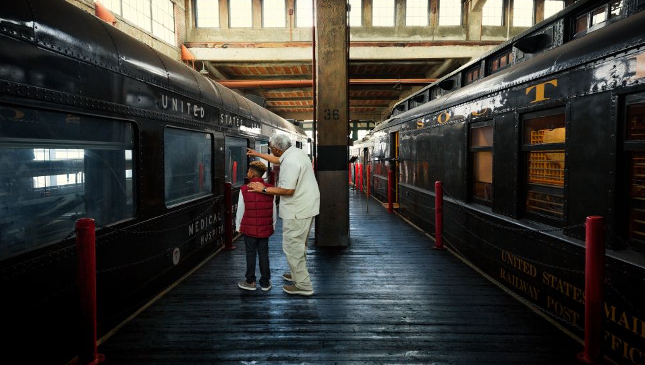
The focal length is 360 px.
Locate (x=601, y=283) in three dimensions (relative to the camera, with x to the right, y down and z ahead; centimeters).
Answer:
(212, 76, 275)

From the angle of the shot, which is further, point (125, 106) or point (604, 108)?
point (125, 106)

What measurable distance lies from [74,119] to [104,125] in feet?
1.29

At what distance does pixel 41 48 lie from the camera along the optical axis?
2711 millimetres

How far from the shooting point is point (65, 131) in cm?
309

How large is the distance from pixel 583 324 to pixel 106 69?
5.16m

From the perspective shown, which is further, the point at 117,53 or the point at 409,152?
the point at 409,152

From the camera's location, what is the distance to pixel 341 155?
643 cm

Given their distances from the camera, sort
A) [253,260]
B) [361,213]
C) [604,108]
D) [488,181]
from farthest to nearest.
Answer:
1. [361,213]
2. [488,181]
3. [253,260]
4. [604,108]

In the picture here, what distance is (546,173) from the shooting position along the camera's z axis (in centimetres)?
425

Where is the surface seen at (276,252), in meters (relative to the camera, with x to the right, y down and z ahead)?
(-0.78, 1.20, 6.27)

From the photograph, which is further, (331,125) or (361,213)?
(361,213)

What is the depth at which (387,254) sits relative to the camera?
613 centimetres

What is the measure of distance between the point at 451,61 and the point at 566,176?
41.2 ft

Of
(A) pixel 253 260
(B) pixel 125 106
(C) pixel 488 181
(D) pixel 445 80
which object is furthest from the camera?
(D) pixel 445 80

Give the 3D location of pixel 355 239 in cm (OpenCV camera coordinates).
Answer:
(65, 114, 723)

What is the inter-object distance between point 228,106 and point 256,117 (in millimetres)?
1895

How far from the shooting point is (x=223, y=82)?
52.5 ft

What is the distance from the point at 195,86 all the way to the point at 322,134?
222cm

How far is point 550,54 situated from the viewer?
401cm

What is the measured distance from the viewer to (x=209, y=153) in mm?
6156

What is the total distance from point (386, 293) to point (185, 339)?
232 cm

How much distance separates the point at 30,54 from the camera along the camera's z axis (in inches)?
102
